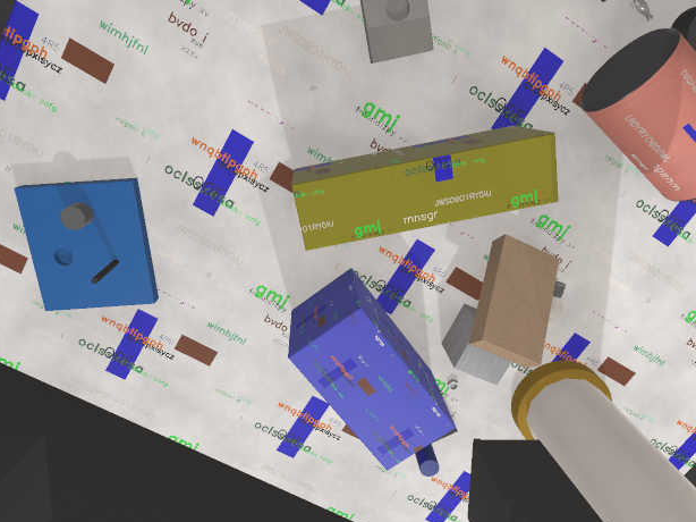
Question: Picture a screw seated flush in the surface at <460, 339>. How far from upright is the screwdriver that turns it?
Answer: About 90 deg

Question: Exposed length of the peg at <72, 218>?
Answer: About 1.7cm

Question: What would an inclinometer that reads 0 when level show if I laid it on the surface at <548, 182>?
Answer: About 0 deg

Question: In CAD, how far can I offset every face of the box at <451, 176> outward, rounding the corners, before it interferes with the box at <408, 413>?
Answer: About 4.5cm

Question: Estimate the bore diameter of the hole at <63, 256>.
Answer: About 1.5cm

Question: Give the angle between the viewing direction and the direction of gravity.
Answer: About 18 deg

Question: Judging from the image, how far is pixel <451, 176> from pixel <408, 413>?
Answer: About 18.1cm

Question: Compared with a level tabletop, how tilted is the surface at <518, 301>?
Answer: About 37 deg

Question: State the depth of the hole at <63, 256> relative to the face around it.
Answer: About 0.6cm

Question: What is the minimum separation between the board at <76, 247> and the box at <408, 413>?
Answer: About 11.6cm

